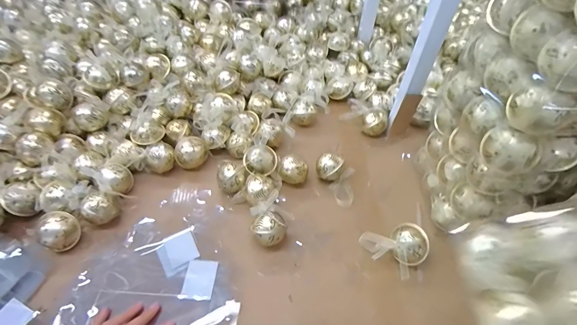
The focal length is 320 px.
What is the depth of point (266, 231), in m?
0.487
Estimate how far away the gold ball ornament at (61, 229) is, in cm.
50.9
